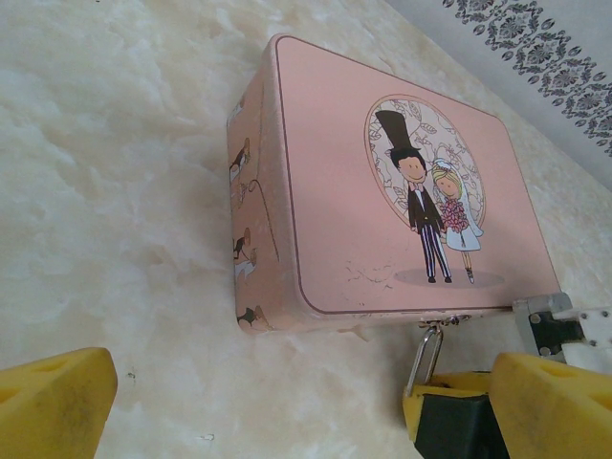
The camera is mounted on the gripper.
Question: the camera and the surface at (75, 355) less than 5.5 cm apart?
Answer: No.

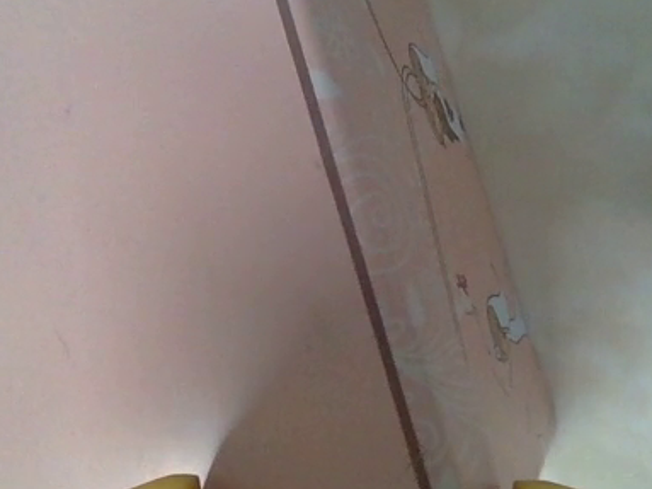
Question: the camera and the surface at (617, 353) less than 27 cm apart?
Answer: Yes.

